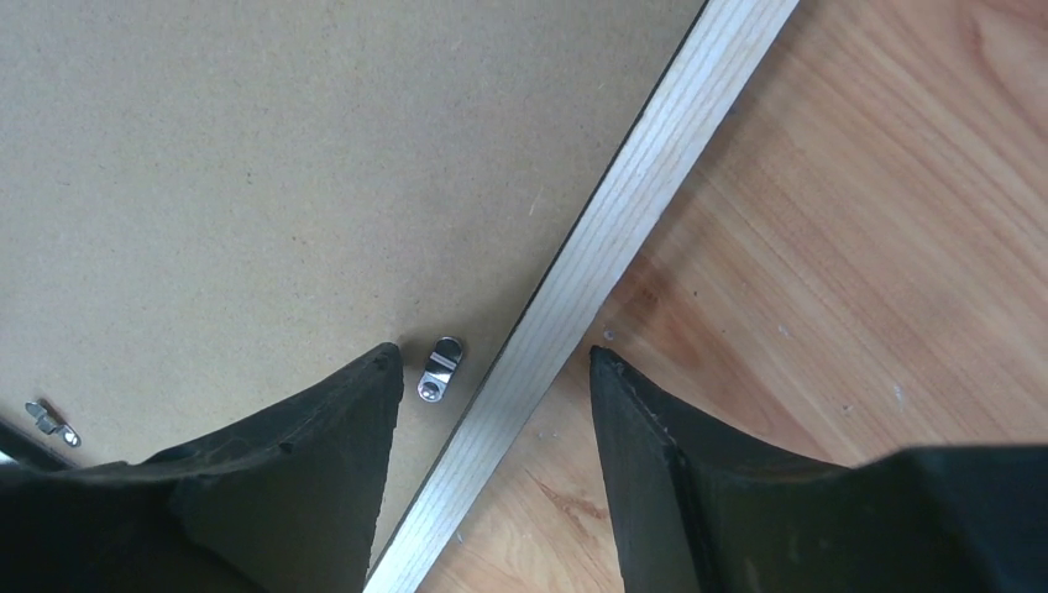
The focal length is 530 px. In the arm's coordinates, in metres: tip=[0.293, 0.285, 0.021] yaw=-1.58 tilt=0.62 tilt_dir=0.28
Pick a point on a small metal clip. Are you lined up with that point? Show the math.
Small metal clip: at (445, 357)
Where the gripper would land if lowered vertically: (497, 357)
Error right in the picture ≈ -0.016 m
Error up in the picture ≈ -0.001 m
Picture right, in the arm's axes = (cos(yaw), sin(yaw)) = (cos(-1.58), sin(-1.58)) = (-0.009, -1.000)
Picture up, in the arm's axes = (-sin(yaw), cos(yaw)) = (1.000, -0.009)
Move = error right × picture right + error up × picture up = -0.016 × (-0.009, -1.000) + (-0.001) × (1.000, -0.009) = (-0.001, 0.016) m
Goal = tip + move = (0.293, 0.285) + (-0.001, 0.016) = (0.292, 0.301) m
Length of the move = √((-0.001)² + 0.016²) = 0.016 m
Lined up (within 0.02 m)? 0.016 < 0.02, so yes
